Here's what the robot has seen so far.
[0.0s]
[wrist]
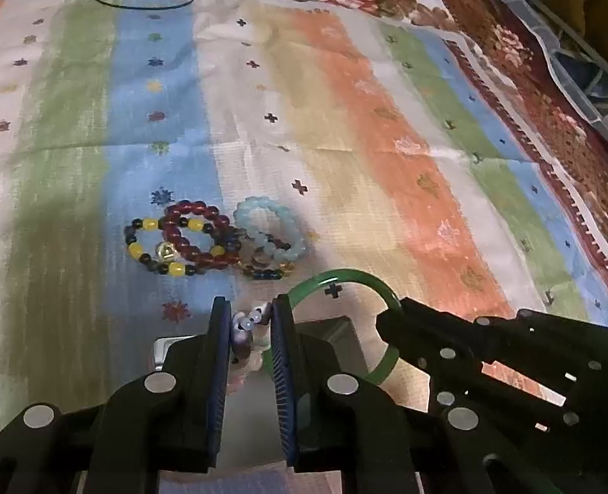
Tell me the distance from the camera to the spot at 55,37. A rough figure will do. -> approx. 413 mm
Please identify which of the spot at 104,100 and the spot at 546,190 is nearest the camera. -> the spot at 104,100
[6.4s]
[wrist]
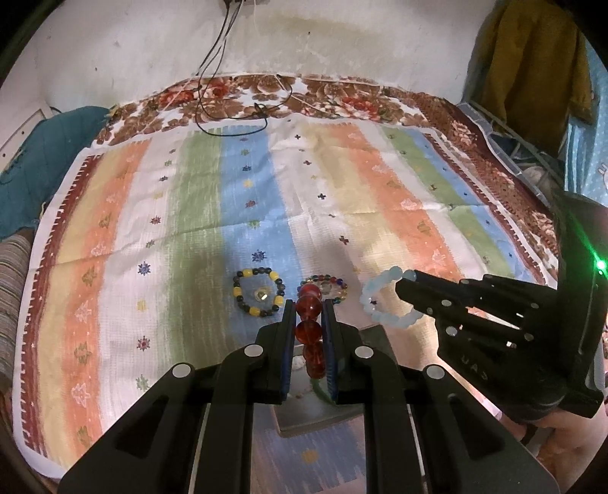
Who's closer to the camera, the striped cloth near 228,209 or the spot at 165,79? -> the striped cloth near 228,209
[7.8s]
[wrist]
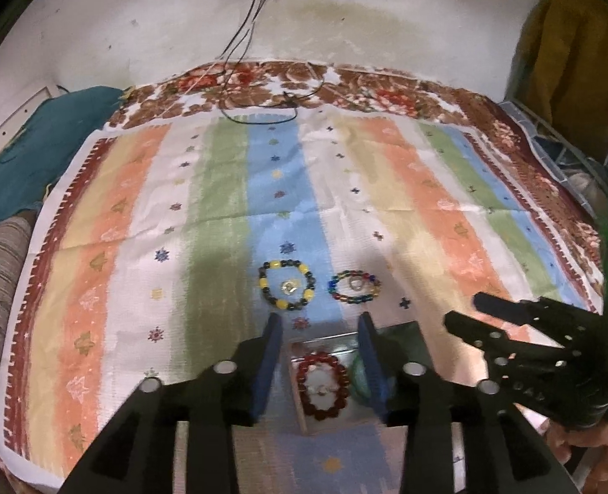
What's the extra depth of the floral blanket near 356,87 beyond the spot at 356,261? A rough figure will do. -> approx. 383 mm
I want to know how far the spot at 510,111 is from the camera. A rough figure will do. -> approx. 809 mm
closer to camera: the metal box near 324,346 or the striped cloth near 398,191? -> the metal box
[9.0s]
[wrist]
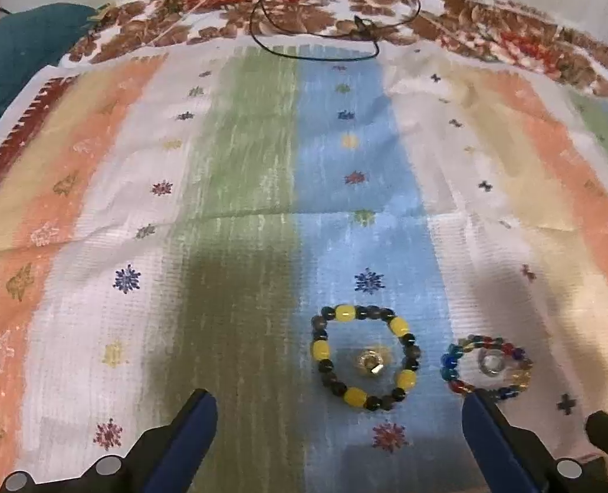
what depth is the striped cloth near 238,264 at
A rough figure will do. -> approx. 276 mm
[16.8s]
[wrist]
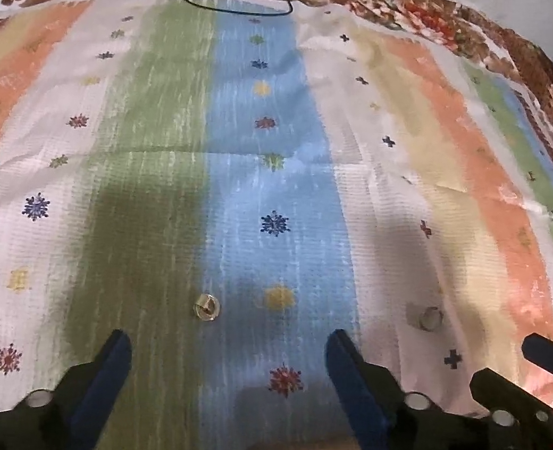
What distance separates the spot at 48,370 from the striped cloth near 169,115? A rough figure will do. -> approx. 243 mm
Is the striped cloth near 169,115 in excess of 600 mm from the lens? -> no
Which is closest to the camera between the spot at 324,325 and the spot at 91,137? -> the spot at 324,325
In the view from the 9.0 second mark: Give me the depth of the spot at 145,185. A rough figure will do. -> approx. 333 mm
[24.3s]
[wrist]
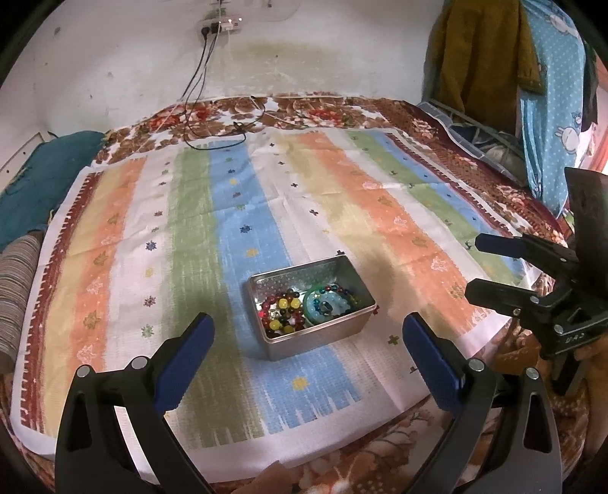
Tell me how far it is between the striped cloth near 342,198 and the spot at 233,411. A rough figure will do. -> approx. 460 mm
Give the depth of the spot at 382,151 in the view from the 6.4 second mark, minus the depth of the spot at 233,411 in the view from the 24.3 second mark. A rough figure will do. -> 388 mm
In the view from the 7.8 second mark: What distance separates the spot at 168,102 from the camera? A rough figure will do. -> approx. 636 mm
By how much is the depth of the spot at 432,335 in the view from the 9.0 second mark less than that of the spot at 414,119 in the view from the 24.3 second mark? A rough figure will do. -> 746 mm
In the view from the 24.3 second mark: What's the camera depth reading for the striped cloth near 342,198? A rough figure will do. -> approx. 518 mm
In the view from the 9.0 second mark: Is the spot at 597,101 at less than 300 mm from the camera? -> no
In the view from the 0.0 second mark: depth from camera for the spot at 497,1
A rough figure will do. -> approx. 948 mm
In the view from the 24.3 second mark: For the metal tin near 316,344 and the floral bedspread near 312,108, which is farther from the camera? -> the floral bedspread
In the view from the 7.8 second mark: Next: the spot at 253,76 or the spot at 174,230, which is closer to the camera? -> the spot at 174,230
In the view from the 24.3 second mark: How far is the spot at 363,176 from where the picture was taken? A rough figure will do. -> approx. 608 mm
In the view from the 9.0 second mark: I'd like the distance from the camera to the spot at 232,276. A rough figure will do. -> approx. 269 mm
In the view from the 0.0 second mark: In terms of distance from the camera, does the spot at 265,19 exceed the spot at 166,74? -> yes
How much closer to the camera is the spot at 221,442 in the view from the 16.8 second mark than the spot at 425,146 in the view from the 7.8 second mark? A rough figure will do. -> 453 mm
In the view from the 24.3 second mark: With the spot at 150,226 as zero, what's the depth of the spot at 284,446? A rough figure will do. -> approx. -217 mm
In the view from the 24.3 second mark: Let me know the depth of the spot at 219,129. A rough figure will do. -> approx. 742 mm
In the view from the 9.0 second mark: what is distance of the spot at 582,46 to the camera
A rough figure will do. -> approx. 628 mm
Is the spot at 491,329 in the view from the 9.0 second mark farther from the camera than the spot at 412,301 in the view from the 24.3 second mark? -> no
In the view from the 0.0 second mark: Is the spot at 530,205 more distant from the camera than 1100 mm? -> no
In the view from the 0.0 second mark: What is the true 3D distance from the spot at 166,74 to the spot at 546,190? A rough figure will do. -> approx. 654 mm
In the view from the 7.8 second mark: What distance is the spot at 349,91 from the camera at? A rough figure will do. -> approx. 734 mm
